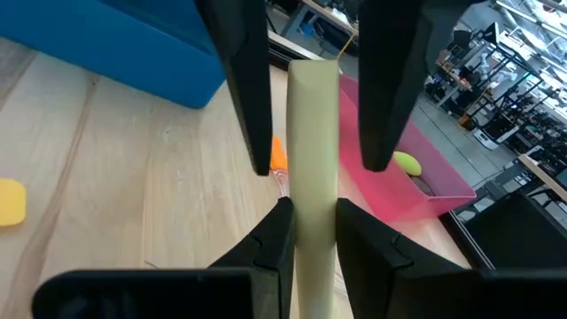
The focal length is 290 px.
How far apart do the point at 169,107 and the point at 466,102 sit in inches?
215.57

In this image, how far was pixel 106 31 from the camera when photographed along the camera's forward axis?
9.72 inches

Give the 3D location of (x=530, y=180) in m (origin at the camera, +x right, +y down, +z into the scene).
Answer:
(1.885, 0.148, 2.186)

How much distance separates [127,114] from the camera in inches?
10.00

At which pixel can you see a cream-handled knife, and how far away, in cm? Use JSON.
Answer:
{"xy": [312, 133], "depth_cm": 10.0}

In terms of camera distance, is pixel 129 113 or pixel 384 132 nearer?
pixel 384 132

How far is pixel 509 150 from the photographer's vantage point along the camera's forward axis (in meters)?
4.405

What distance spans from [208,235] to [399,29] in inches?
7.25

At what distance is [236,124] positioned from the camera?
0.336 m

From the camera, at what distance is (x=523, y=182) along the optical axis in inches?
87.23

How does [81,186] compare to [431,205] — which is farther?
[431,205]

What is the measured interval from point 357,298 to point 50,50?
31.3 cm

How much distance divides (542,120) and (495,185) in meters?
2.945

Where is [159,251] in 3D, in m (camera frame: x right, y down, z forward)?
(-0.083, 0.059, 0.188)

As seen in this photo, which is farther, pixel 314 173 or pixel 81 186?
pixel 81 186

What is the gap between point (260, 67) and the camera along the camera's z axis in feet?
0.273

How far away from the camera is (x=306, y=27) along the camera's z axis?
305.9 cm

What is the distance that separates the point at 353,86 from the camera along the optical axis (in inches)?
20.02
